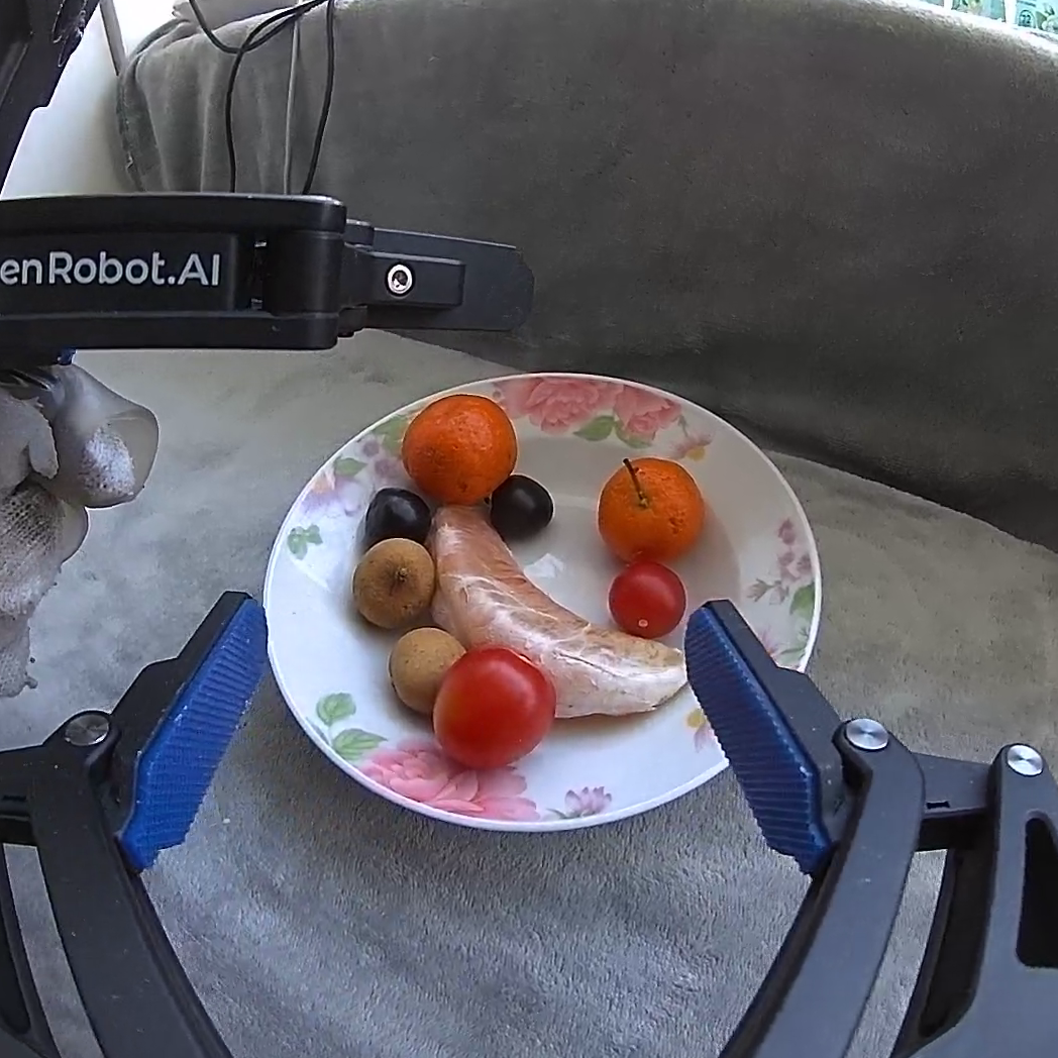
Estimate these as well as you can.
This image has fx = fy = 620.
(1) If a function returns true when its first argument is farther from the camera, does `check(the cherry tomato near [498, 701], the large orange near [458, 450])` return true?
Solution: no
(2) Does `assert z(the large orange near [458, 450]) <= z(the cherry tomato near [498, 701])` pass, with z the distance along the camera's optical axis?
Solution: no
